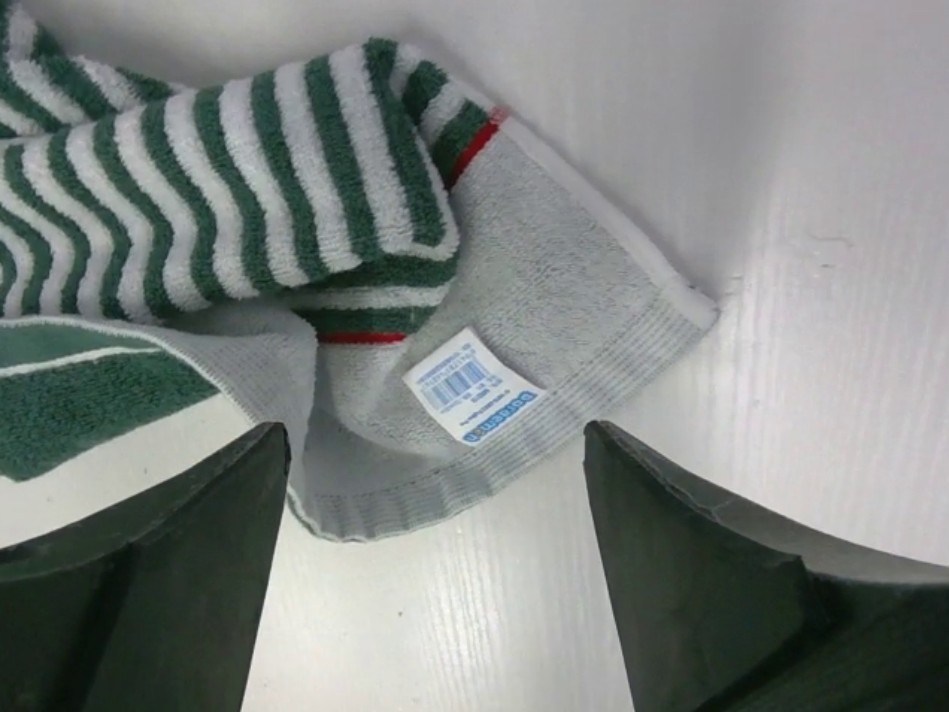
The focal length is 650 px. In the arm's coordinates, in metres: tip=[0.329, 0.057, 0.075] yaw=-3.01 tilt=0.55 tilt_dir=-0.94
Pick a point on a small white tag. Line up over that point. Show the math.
Small white tag: pixel (475, 391)
Going straight down, the gripper lands at: (493, 333)
Error right in the image ≈ -0.006 m
Error up in the image ≈ -0.021 m
Image right, in the arm's axes = (cos(yaw), sin(yaw)) = (cos(-3.01), sin(-3.01)) = (-0.991, -0.131)
Image up, in the arm's axes = (-sin(yaw), cos(yaw)) = (0.131, -0.991)
Move = error right · image right + error up · image up = -0.006 · (-0.991, -0.131) + (-0.021) · (0.131, -0.991) = (0.003, 0.022) m
Goal = tip + move = (0.329, 0.057) + (0.003, 0.022) = (0.332, 0.079) m
Distance to move = √(0.003² + 0.022²) = 0.022 m
Already lined up (within 0.02 m)? 0.022 ≥ 0.02, so no
